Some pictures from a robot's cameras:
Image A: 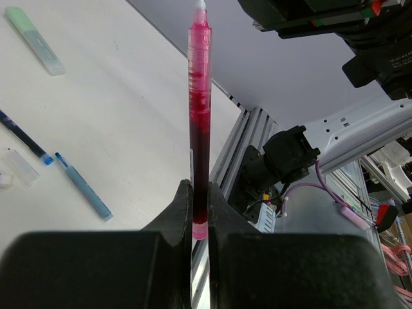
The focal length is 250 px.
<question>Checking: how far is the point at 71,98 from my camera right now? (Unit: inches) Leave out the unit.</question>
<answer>14.4</answer>
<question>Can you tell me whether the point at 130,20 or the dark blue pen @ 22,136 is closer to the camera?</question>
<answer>dark blue pen @ 22,136</answer>
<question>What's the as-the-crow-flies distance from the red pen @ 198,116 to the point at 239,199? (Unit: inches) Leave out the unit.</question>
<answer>15.2</answer>
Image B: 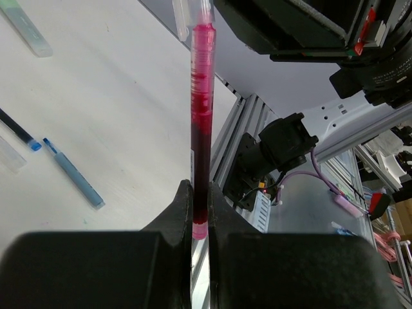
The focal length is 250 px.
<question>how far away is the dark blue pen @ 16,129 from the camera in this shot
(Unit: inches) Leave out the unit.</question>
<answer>10.9</answer>
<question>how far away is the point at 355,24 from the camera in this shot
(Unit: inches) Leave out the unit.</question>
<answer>4.2</answer>
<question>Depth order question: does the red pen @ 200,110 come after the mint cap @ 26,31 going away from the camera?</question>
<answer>No</answer>
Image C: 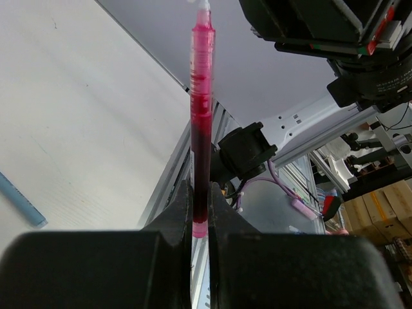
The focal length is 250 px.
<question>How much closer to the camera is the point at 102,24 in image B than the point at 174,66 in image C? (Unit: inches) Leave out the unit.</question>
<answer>9.6</answer>
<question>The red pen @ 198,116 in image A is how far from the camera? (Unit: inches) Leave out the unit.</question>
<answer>4.1</answer>
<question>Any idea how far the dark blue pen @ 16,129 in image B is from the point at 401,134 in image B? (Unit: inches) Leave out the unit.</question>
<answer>55.1</answer>
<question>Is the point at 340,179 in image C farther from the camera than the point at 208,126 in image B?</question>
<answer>Yes</answer>
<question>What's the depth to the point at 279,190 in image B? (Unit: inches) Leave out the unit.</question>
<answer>21.9</answer>
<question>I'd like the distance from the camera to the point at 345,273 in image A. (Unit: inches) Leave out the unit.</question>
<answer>1.2</answer>
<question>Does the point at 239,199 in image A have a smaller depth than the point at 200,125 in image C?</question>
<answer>No</answer>
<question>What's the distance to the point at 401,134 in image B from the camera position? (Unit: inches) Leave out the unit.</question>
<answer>44.7</answer>
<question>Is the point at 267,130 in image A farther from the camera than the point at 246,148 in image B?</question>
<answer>Yes</answer>
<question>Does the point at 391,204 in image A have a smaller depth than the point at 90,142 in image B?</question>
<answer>No</answer>
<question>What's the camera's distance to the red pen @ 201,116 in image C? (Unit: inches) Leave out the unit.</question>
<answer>4.1</answer>
